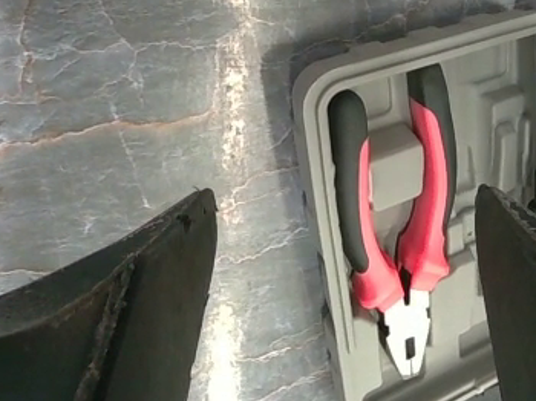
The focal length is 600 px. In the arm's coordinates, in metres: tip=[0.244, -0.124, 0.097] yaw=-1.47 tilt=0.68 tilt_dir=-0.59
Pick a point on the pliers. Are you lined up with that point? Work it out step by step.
Pliers: at (424, 242)
Where the gripper would land, going straight down: (236, 101)
Error right in the picture ~ 0.073 m
Error up in the picture ~ -0.070 m
Picture right, in the arm's axes = (cos(yaw), sin(yaw)) = (cos(-1.47), sin(-1.47)) = (0.101, -0.995)
Picture up, in the arm's axes = (-sin(yaw), cos(yaw)) = (0.995, 0.101)
Move = error right * picture right + error up * picture up = 0.073 * (0.101, -0.995) + (-0.070) * (0.995, 0.101) = (-0.062, -0.080) m
New position = tip + move = (0.244, -0.124) + (-0.062, -0.080) = (0.182, -0.204) m
Length of the move = sqrt((-0.062)**2 + (-0.080)**2) = 0.101 m
Lined up (within 0.02 m)? 0.101 >= 0.02, so no
